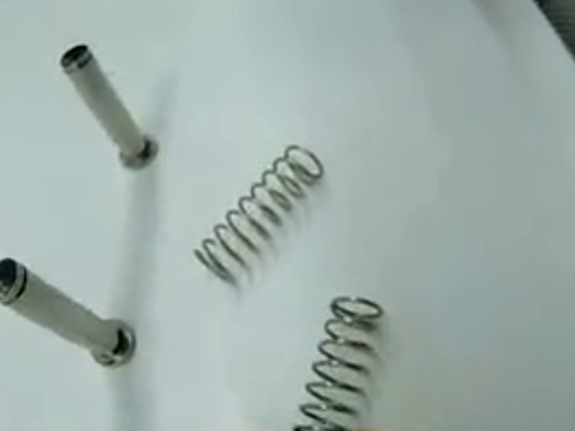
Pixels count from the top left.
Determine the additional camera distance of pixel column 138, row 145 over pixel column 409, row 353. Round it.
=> 0.05 metres.
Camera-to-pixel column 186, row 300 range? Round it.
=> 0.15 metres.
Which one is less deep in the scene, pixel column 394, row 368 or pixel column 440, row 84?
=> Pixel column 394, row 368.
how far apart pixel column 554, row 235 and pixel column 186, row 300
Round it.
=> 0.13 metres.
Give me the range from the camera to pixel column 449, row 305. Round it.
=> 0.14 metres.
